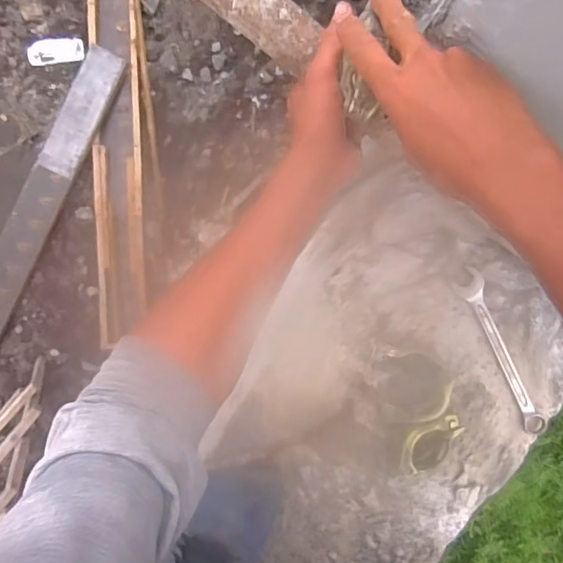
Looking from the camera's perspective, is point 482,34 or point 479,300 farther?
point 479,300

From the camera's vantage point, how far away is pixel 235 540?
1.536ft

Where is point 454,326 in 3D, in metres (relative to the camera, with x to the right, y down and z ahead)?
(0.188, 0.051, 0.530)

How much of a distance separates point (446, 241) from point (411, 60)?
24.0 centimetres

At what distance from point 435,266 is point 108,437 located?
1.244 feet

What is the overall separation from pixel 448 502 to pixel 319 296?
27.7 cm

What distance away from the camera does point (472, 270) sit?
52.5 centimetres

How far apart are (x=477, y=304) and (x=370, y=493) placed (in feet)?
0.780

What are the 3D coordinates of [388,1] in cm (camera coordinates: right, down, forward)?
(7.7, -19.5, 37.4)

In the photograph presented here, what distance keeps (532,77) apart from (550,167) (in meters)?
0.082

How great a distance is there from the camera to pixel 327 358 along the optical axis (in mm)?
534

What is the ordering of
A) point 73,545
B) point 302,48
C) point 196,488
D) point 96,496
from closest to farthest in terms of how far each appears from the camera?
1. point 73,545
2. point 96,496
3. point 196,488
4. point 302,48

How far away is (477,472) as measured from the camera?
1.758 ft

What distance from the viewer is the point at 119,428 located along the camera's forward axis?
10.95 inches

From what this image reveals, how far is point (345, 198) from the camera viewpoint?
1.735 ft

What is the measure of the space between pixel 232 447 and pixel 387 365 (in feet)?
0.613

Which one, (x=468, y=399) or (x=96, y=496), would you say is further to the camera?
(x=468, y=399)

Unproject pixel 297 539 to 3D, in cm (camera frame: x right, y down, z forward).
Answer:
(1.9, 28.8, 53.4)

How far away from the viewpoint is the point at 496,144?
299 millimetres

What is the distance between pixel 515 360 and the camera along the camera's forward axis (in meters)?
0.534

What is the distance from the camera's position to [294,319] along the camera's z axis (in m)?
0.542

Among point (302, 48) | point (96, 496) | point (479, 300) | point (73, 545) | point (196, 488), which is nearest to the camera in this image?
point (73, 545)

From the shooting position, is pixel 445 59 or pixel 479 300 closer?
pixel 445 59
